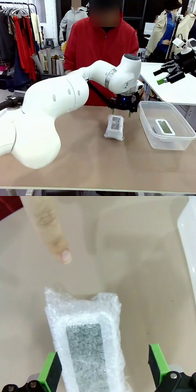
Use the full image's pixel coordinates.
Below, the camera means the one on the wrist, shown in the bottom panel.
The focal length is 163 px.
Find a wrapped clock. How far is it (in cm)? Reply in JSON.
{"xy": [84, 352], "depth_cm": 18.6}
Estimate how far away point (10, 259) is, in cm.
22.5
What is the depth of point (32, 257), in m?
0.22
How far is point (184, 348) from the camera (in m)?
0.23
